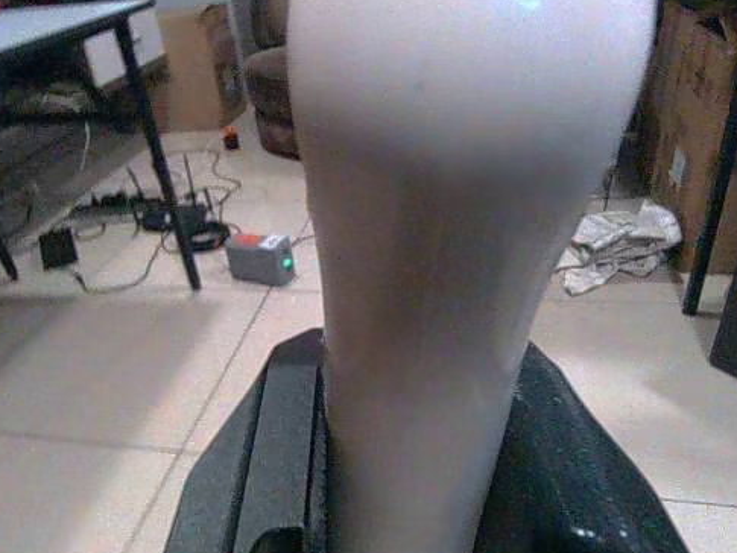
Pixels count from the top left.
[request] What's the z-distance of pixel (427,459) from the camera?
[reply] 65 millimeters.
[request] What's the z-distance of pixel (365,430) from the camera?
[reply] 65 millimeters.
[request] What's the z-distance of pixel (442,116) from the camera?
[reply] 57 millimeters.
